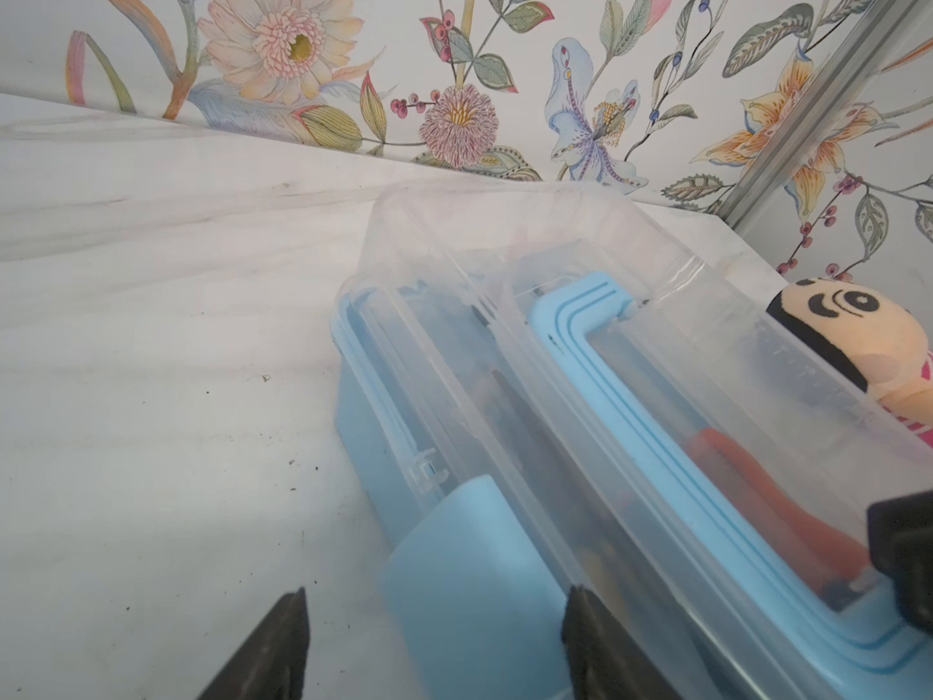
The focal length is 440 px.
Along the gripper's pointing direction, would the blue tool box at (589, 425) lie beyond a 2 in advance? no
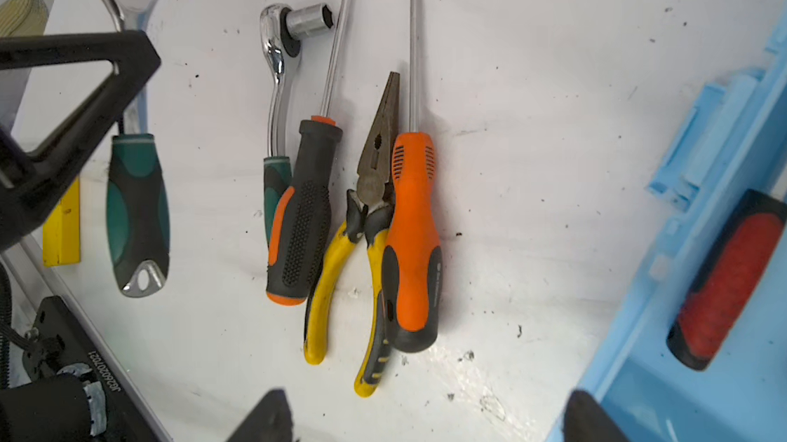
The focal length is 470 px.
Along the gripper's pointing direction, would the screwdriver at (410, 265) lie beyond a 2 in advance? yes
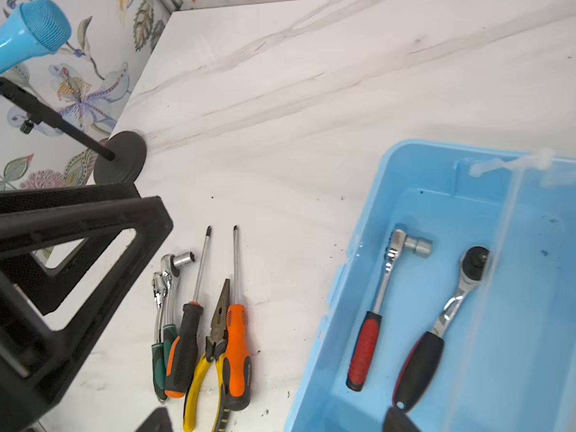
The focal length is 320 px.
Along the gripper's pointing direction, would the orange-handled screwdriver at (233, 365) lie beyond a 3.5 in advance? yes
